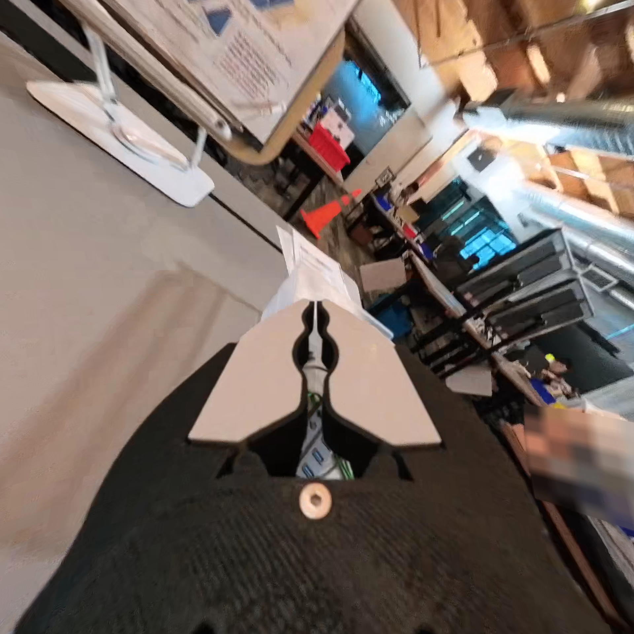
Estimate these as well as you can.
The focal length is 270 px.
(1) Of the two, the spot at pixel (x=242, y=223) and the spot at pixel (x=46, y=155), which one is farther back?
Solution: The spot at pixel (x=242, y=223)
(2) Of the two, the spot at pixel (x=456, y=576) and the spot at pixel (x=130, y=235), which one is farther back?
Solution: The spot at pixel (x=130, y=235)
(3) Of the two, the spot at pixel (x=14, y=228) and the spot at pixel (x=285, y=481), which one is farther back?
Solution: The spot at pixel (x=14, y=228)
(4) The spot at pixel (x=46, y=155) and the spot at pixel (x=147, y=252): distance? No need to be exact.
Solution: ~15 cm
(5) how far is the spot at pixel (x=130, y=235) from the spot at pixel (x=456, y=576) in real life
No need to be exact.
Solution: ~40 cm
(6) What is the depth value of the spot at pixel (x=147, y=252)? No need to be exact.
Solution: ~32 cm
